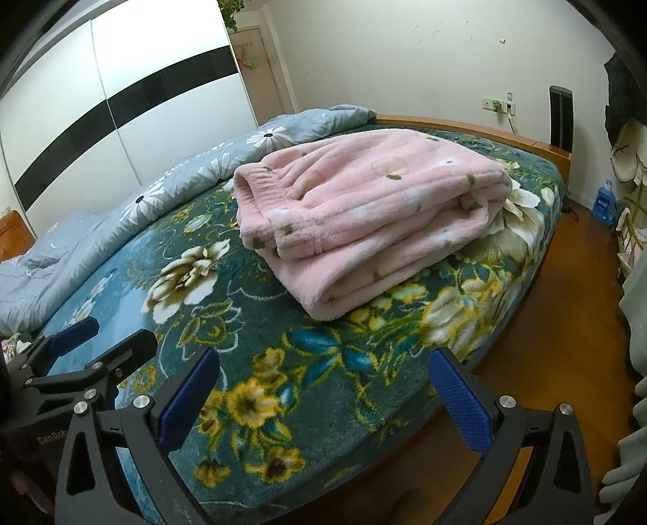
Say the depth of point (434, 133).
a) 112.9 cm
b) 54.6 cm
b
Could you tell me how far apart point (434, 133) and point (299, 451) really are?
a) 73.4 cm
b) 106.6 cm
a
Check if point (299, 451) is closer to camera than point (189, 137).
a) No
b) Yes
b
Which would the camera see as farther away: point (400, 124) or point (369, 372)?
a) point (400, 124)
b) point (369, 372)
a
